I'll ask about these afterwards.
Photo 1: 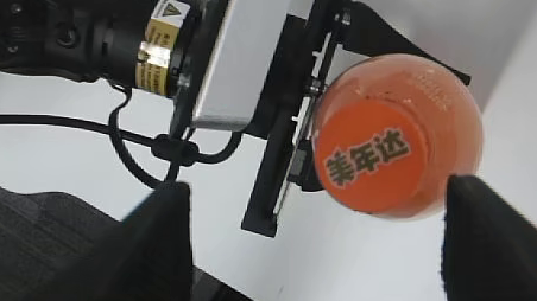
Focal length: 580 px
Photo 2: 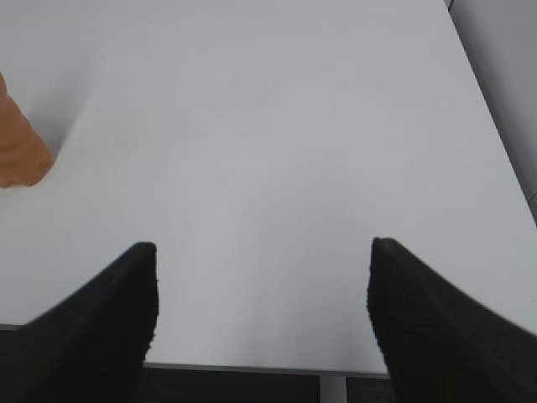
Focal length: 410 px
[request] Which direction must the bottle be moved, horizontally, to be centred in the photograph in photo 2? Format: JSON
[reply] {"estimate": "right"}
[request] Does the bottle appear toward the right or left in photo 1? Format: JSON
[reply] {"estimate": "right"}
